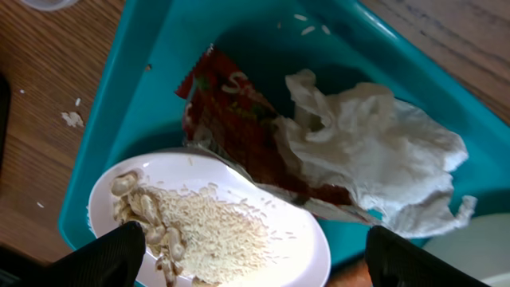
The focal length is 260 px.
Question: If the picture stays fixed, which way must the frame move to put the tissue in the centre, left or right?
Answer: right

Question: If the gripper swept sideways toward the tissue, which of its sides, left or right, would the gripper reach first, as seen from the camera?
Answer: left

